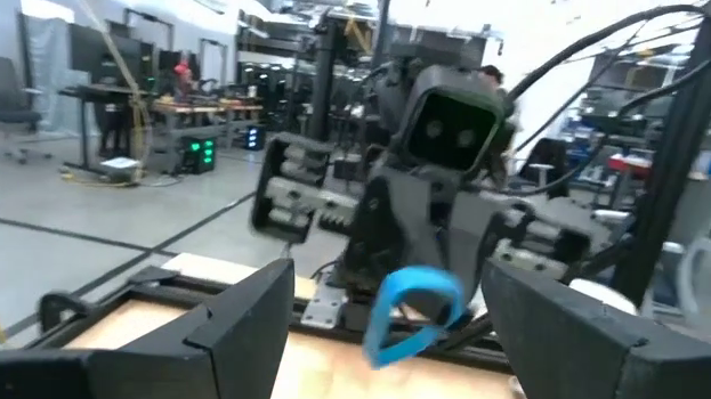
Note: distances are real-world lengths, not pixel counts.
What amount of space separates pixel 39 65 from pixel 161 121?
1.632m

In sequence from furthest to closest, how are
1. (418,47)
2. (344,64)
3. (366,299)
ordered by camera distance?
1. (344,64)
2. (366,299)
3. (418,47)

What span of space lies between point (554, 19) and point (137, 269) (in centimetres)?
506.4

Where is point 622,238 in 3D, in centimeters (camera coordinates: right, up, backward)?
(34.5, -5.1, -47.3)

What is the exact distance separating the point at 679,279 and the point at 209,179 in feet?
14.074

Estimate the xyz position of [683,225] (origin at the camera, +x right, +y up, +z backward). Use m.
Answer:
(1.563, -0.123, -1.743)

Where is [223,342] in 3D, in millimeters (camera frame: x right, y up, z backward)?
(-22, -24, -61)

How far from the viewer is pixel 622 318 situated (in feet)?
0.219

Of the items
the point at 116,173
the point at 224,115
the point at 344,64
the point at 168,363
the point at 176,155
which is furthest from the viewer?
the point at 224,115

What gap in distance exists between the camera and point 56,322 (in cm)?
50.4

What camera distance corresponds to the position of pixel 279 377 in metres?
0.464

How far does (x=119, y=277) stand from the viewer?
216.9 cm

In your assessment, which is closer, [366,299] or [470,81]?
[470,81]

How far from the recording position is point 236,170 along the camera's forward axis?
198.28 inches

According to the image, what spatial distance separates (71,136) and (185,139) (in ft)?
5.361

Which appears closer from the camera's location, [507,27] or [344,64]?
[344,64]

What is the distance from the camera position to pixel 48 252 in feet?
7.591

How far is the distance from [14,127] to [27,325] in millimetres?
4033

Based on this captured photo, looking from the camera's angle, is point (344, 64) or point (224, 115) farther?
point (224, 115)

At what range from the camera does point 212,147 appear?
4716 millimetres

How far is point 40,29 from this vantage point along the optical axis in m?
4.320

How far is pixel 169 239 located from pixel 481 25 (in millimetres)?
4352

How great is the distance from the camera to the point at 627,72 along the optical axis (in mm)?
4532
